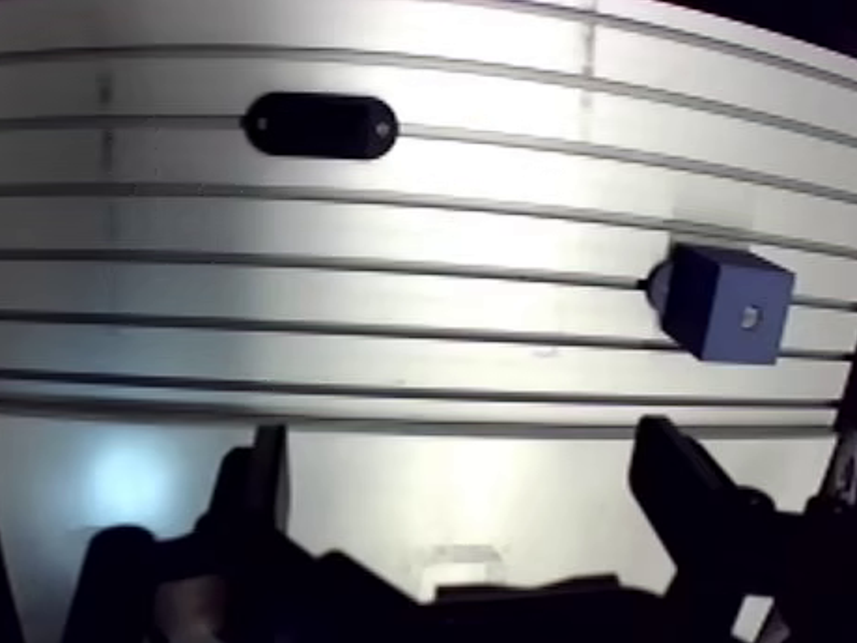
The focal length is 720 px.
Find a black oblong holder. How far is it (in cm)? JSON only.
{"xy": [322, 126], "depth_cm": 46.7}
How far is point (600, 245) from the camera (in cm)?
52.0
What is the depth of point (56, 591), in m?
0.603
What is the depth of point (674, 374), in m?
0.561
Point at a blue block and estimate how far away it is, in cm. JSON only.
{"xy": [727, 305], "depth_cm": 46.5}
